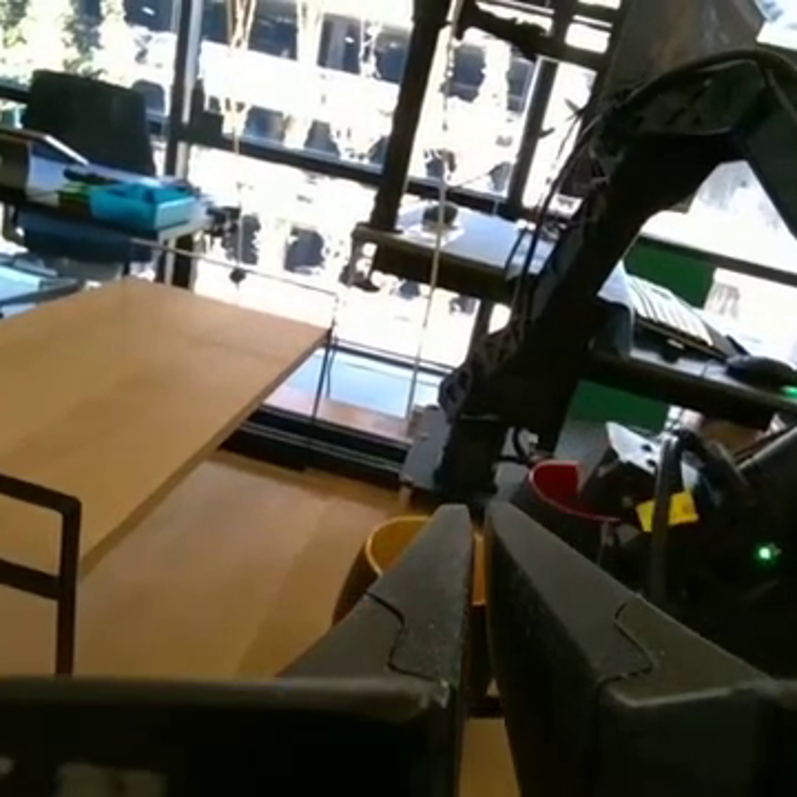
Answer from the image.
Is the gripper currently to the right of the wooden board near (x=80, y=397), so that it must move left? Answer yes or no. Yes.
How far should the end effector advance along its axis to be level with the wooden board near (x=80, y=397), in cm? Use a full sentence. Only counting the approach direction, the wooden board near (x=80, y=397) is forward of the fingertip plane by 30.1 cm.
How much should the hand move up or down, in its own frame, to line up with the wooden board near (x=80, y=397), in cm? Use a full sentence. For the arm to point straight at the wooden board near (x=80, y=397), its up/down shift in the gripper's frame is 8.4 cm down.
